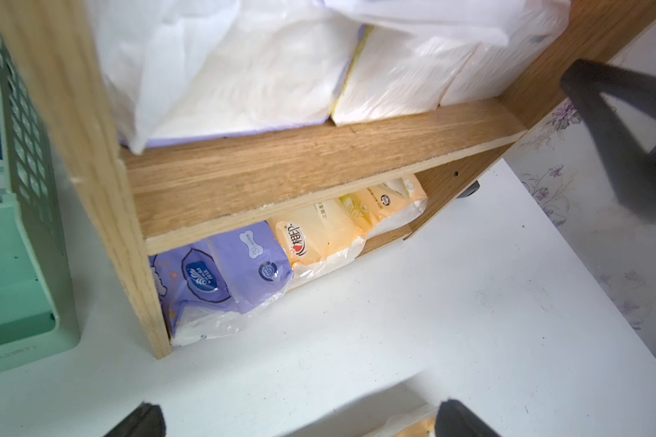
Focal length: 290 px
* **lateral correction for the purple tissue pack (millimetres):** 52 left
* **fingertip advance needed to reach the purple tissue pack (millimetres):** 118
